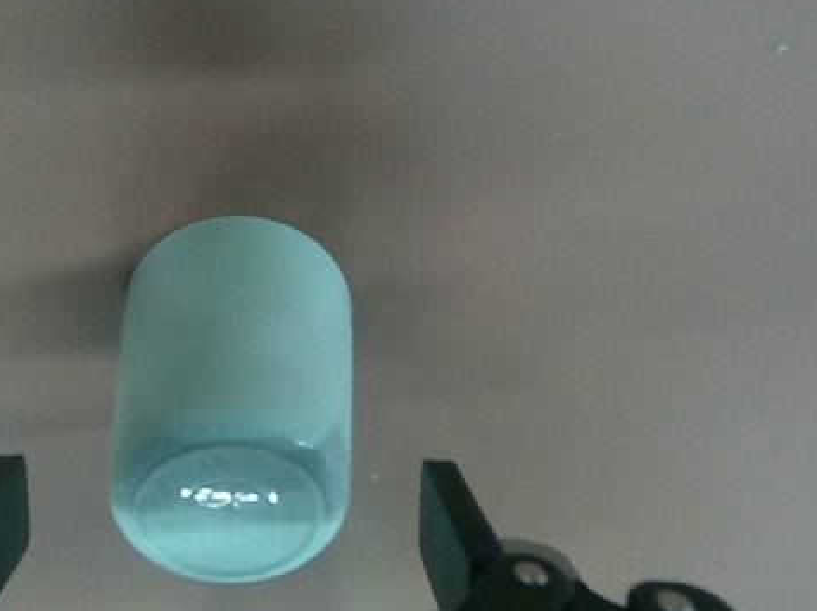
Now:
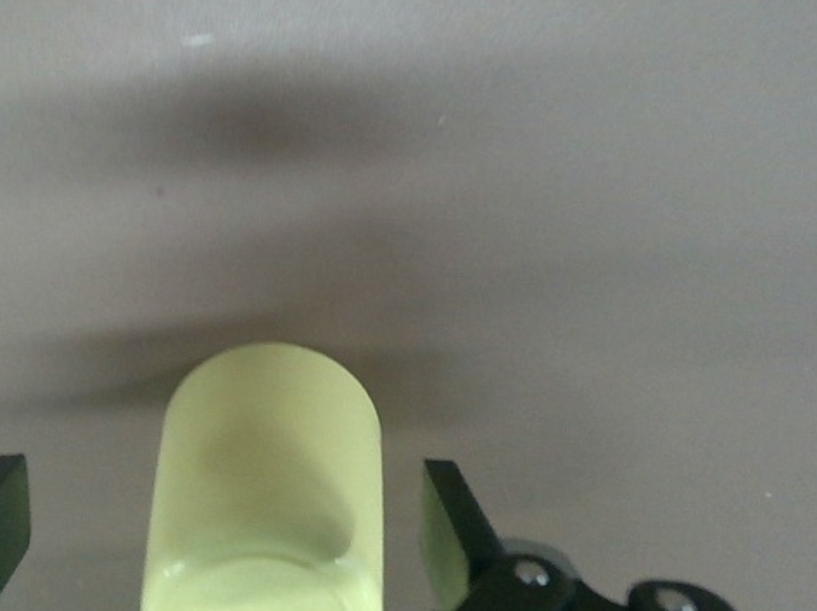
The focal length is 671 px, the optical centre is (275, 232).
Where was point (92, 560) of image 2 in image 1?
out of view
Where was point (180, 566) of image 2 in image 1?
moved
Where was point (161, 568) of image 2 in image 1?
moved
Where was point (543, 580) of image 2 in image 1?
on the gripper
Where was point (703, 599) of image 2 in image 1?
on the gripper
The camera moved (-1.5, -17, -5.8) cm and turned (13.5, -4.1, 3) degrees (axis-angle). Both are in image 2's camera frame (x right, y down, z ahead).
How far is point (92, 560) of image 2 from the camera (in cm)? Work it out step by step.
In image 1: out of view, so can't triangulate
Depth ≈ 24.3 cm
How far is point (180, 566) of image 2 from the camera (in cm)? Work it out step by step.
In image 1: it moved, so can't triangulate
Depth ≈ 15.0 cm
